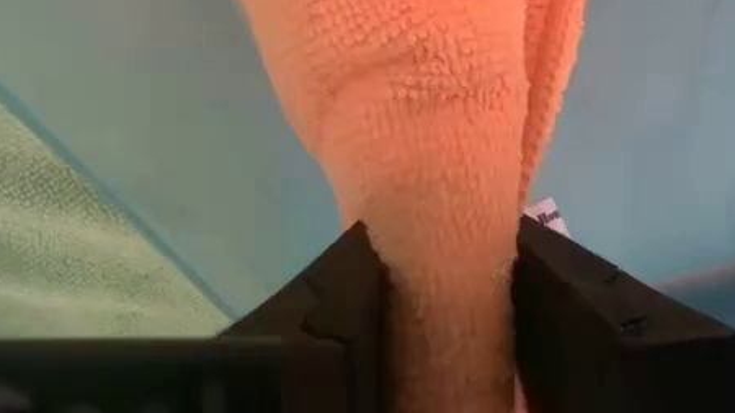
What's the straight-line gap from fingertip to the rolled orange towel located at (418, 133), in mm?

about 32 mm

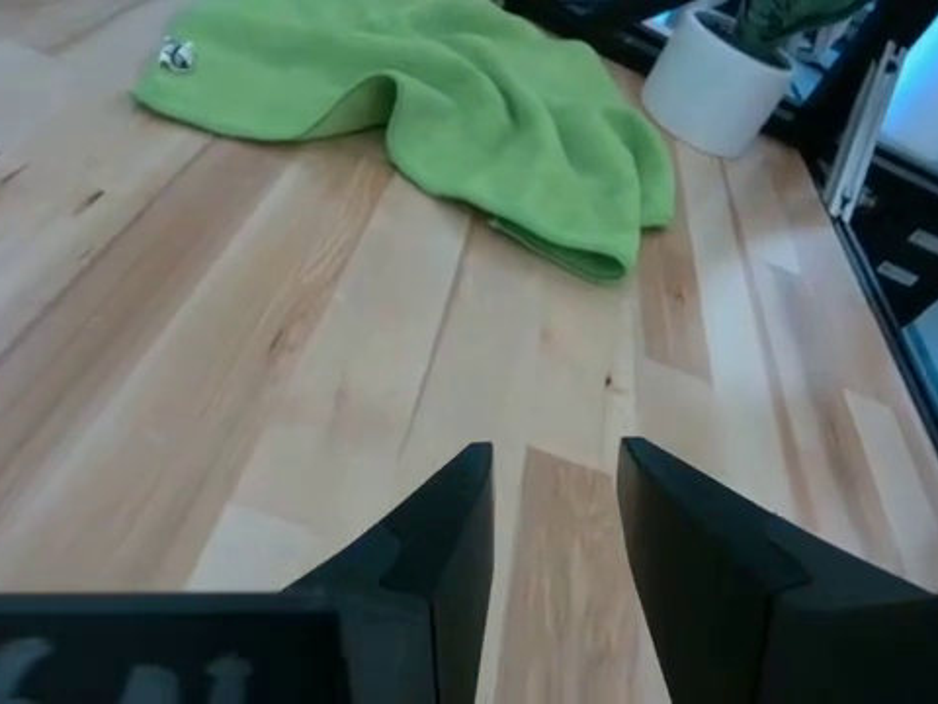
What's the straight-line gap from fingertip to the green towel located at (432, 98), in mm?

about 275 mm

